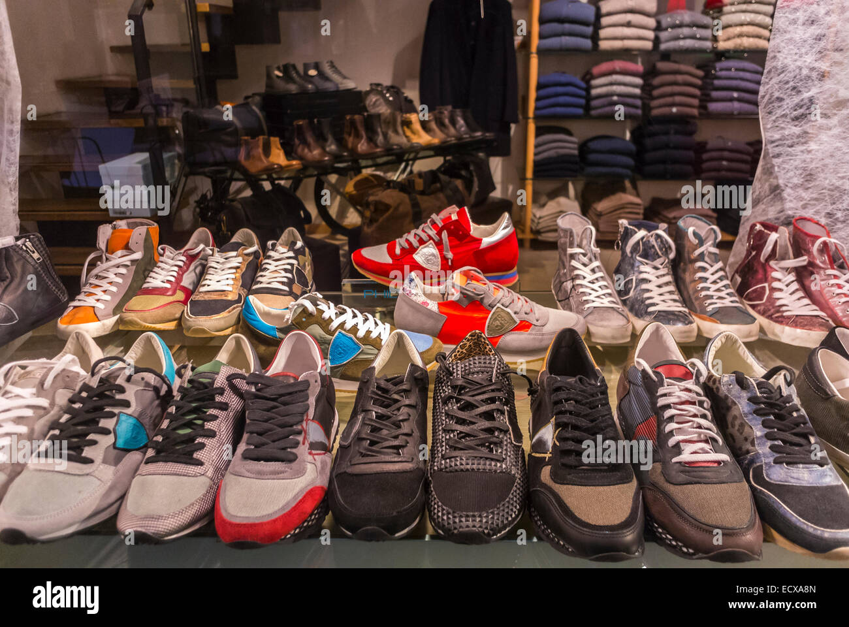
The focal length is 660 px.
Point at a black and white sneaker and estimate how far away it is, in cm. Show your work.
Position in the image: (475, 446)
Endpoints: (475, 330), (476, 543)
Size in the image = √((476 - 475)² + (543 - 330)²) = 213 px
Real size ≈ 22.0 cm
Depth = focal length · real size / size in the image = 660 · 22.0 / 213 = 68.2 cm
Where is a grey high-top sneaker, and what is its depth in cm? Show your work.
Position in the image: (586, 283)
Endpoints: (561, 217), (610, 342)
Size in the image = √((610 - 561)² + (342 - 217)²) = 134 px
Real size ≈ 20.6 cm
Depth = focal length · real size / size in the image = 660 · 20.6 / 134 = 101.5 cm
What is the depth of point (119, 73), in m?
1.05
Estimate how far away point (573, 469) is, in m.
0.65
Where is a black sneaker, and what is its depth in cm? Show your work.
Position in the image: (563, 468)
Endpoints: (557, 334), (597, 558)
Size in the image = √((597 - 557)² + (558 - 334)²) = 228 px
Real size ≈ 22.5 cm
Depth = focal length · real size / size in the image = 660 · 22.5 / 228 = 65.1 cm
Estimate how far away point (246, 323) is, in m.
0.92
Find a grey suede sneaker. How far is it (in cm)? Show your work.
Position in the image: (191, 449)
Endpoints: (147, 540), (243, 336)
Size in the image = √((243 - 147)² + (540 - 336)²) = 225 px
Real size ≈ 22.9 cm
Depth = focal length · real size / size in the image = 660 · 22.9 / 225 = 67.2 cm
